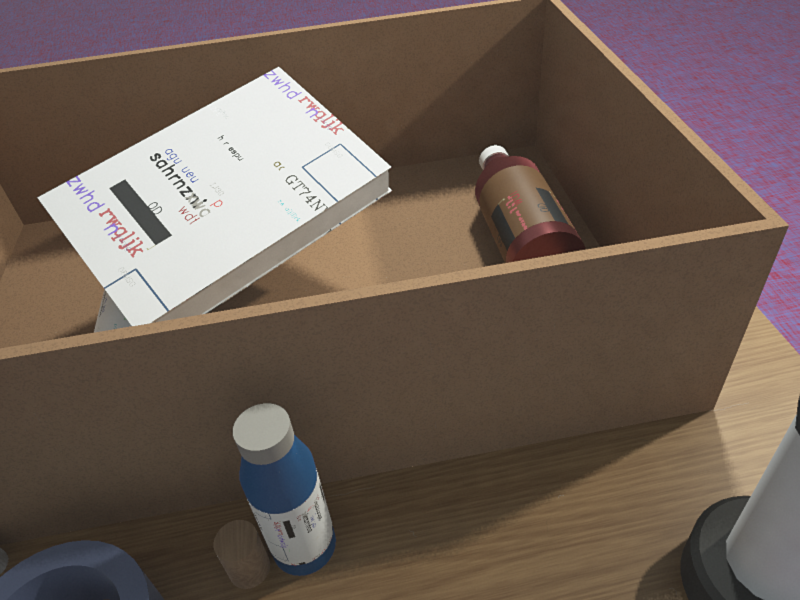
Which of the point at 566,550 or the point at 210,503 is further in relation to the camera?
the point at 210,503

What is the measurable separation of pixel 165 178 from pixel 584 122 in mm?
378

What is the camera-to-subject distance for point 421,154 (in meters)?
0.755

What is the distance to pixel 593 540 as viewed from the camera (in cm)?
42.4

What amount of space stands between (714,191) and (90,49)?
3236 mm

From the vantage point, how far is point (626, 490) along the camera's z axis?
448 mm

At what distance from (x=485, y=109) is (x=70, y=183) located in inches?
16.79

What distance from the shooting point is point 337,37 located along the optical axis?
65.0 cm

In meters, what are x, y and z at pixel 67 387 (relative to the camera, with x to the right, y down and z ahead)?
(-0.183, 0.048, 0.364)

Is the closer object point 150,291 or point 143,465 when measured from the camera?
point 143,465

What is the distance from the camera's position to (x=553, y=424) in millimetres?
468

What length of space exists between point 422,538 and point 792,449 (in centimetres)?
22.9

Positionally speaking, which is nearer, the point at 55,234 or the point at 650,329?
the point at 650,329

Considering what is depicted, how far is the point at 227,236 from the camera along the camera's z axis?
0.508m

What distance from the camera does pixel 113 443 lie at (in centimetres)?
40.2

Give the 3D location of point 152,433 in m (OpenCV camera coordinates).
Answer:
(-0.150, 0.081, 0.402)

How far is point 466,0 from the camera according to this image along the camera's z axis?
3.122 meters
